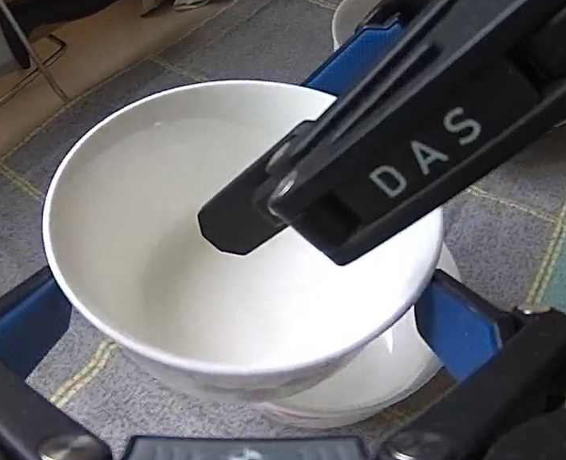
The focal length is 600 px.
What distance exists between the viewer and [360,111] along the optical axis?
3.75 inches

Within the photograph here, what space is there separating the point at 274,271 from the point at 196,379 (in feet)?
0.20

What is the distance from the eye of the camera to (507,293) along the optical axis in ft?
0.95

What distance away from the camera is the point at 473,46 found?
7.4cm

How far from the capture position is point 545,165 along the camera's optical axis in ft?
1.15

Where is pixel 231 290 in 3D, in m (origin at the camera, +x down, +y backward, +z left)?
(0.019, -0.182, 0.016)

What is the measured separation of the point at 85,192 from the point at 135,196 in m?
0.02

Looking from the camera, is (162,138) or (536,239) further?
(536,239)

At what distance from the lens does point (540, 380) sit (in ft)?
0.29

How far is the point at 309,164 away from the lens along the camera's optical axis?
0.10 meters

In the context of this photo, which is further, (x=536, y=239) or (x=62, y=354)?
(x=536, y=239)

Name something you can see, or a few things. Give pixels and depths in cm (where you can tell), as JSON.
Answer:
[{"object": "large white bowl", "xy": [171, 235], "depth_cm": 18.8}, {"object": "smaller white bowl", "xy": [356, 395]}]

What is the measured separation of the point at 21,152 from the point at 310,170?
1.061ft

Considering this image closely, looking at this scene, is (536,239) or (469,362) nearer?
(469,362)

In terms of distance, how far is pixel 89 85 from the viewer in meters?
0.42

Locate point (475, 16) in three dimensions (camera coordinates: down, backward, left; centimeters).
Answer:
(-3.0, -8.0, -2.9)

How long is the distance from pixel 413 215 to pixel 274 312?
88 millimetres

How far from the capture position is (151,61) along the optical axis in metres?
0.43
